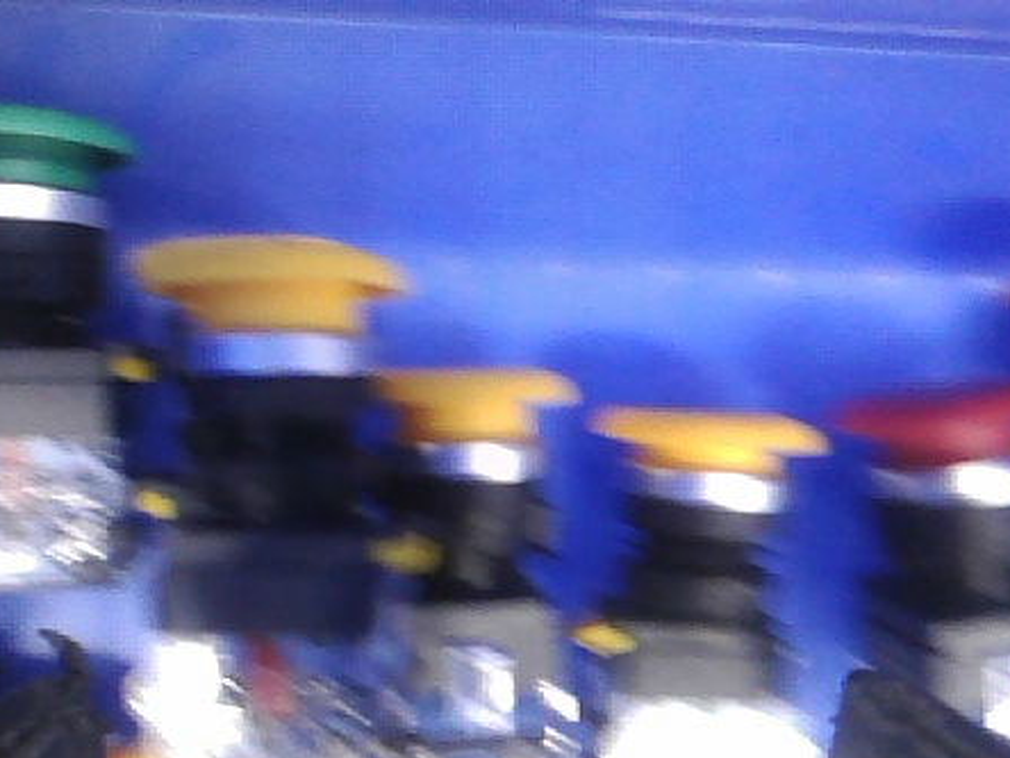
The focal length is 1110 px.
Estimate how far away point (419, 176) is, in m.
0.217
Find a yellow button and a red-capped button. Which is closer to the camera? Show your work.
Yellow button: pixel (242, 283), depth ≈ 16.0 cm
Red-capped button: pixel (924, 431), depth ≈ 19.6 cm
Depths: 16.0 < 19.6
Answer: yellow button
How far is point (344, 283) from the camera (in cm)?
16.2
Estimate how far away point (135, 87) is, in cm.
21.0
